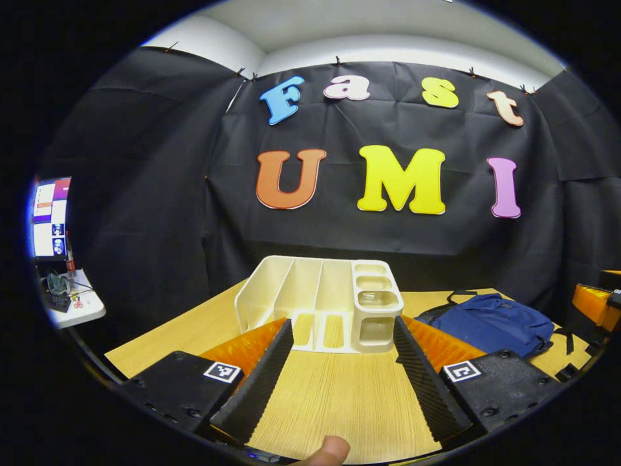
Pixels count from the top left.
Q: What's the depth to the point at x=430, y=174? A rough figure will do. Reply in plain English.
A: Close to 65 cm.
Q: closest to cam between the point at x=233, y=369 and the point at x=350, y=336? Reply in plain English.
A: The point at x=233, y=369, it seems.
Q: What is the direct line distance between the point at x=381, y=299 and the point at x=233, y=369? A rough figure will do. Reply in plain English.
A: Estimated: 38 cm.
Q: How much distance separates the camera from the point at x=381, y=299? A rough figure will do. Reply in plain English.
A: Maybe 39 cm.
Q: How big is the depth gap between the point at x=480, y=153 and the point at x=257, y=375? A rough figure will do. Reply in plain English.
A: My estimate is 48 cm.
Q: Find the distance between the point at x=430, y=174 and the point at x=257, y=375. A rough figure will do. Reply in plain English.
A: The distance is about 81 cm.
